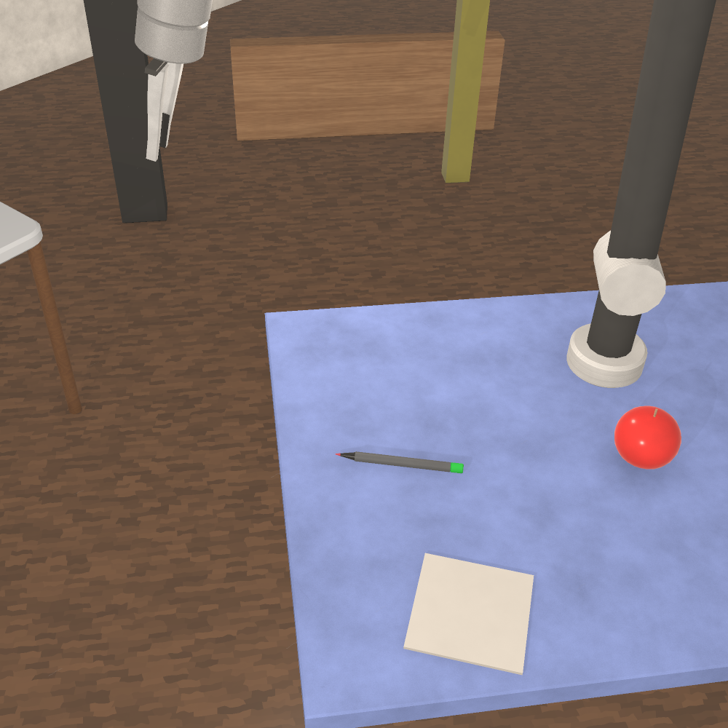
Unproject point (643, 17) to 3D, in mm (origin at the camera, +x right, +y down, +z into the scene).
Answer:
(1197, -1485, 3862)

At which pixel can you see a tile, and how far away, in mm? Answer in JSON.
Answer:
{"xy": [471, 614], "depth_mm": 855}

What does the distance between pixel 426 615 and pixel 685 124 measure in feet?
1.80

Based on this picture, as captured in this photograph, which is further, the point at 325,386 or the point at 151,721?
the point at 151,721

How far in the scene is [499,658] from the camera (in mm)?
820

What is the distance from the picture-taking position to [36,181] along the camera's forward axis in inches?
105.99

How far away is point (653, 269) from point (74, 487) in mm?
1248

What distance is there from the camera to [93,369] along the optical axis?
2060mm

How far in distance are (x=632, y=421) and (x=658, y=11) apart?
1.365 ft

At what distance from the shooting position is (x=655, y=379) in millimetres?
1122

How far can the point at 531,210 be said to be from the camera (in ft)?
8.65

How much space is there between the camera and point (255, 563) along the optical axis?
1.66m

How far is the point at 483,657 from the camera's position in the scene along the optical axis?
820mm

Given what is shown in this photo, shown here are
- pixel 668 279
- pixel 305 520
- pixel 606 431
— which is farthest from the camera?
pixel 668 279

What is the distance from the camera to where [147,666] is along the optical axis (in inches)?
59.06

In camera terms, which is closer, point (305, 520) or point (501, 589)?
point (501, 589)

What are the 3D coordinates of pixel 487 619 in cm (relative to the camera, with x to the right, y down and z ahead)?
(11.7, 24.1, 85.1)

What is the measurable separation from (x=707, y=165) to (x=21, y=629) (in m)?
2.40
